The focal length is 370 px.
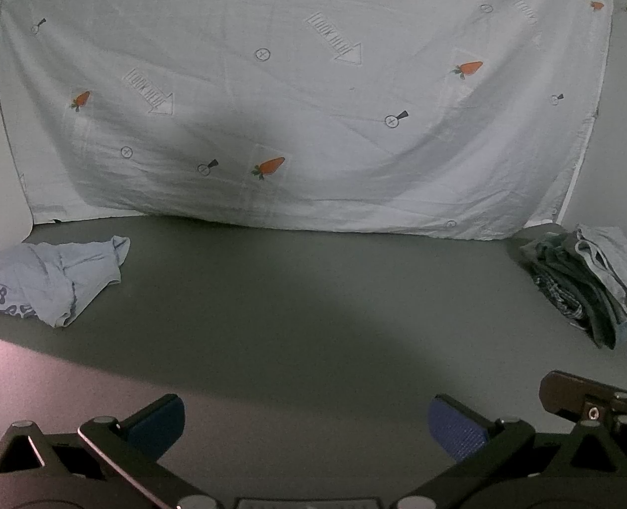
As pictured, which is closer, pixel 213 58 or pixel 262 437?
pixel 262 437

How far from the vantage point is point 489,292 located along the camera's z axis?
0.724 meters

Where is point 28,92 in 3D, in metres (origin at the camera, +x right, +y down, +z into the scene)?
(-0.692, -0.441, 0.651)

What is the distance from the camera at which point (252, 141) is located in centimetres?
75.3

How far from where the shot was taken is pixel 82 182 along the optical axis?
0.800 m

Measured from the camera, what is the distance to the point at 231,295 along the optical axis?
2.059 ft

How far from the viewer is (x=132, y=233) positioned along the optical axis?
79.3 cm

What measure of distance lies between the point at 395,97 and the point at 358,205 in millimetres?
259

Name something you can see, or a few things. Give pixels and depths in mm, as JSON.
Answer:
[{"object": "grey table", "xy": [307, 306], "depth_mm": 618}]

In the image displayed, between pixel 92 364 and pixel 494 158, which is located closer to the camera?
pixel 92 364

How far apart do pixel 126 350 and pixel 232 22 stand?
660mm

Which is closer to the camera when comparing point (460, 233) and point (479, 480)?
point (479, 480)

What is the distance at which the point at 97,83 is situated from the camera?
2.217 ft

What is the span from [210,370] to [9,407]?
31.8cm

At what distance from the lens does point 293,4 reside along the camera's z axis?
0.640 meters

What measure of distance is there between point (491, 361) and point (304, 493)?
379 millimetres

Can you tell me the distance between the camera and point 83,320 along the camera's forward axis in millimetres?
529

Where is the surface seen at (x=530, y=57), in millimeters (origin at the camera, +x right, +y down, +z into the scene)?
(514, -496, 687)
